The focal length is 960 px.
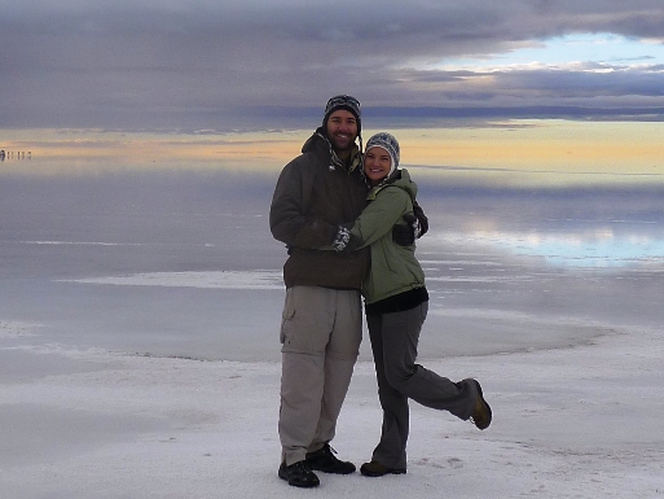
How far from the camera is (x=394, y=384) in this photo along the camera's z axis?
522 cm

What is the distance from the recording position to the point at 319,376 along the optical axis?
5.19 metres

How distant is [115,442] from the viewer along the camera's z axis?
6.45 m

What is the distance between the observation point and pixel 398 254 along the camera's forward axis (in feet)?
17.0

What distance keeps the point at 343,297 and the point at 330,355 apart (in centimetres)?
34

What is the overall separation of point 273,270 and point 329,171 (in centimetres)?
1204

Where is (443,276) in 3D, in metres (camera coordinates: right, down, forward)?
(1.91, 0.47, 16.48)

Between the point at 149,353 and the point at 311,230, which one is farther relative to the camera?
the point at 149,353

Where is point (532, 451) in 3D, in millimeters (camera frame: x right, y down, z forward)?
(1262, 1270, 6030)

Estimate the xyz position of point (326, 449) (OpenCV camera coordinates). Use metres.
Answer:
(-0.03, 1.12, 5.39)

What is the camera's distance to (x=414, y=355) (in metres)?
5.26

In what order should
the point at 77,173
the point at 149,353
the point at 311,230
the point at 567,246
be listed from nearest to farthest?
the point at 311,230, the point at 149,353, the point at 567,246, the point at 77,173

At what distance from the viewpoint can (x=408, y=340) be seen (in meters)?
5.17

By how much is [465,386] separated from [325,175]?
1.39 m

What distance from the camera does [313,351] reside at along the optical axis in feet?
16.9

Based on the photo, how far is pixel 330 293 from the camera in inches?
203

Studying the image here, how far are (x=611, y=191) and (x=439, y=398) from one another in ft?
164

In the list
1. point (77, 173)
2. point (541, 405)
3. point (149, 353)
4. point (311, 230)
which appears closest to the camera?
point (311, 230)

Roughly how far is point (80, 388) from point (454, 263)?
11104mm

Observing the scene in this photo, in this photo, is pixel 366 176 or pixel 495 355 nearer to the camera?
pixel 366 176

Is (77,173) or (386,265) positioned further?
(77,173)

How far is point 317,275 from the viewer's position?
16.7 ft

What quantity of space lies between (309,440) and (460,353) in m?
5.37
